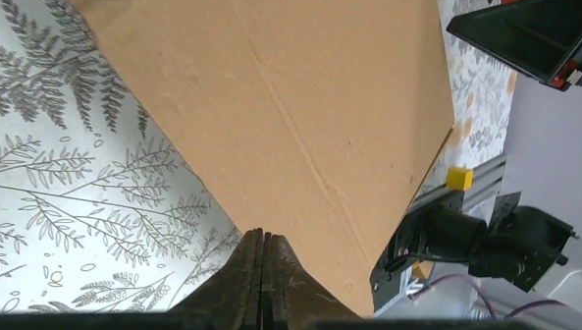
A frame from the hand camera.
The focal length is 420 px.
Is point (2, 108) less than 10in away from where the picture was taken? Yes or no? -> yes
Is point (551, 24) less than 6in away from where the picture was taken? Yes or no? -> no
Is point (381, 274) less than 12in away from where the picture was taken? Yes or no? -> no
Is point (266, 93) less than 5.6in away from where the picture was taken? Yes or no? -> no
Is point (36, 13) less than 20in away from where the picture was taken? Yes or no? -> yes
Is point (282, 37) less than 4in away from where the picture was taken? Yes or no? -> no
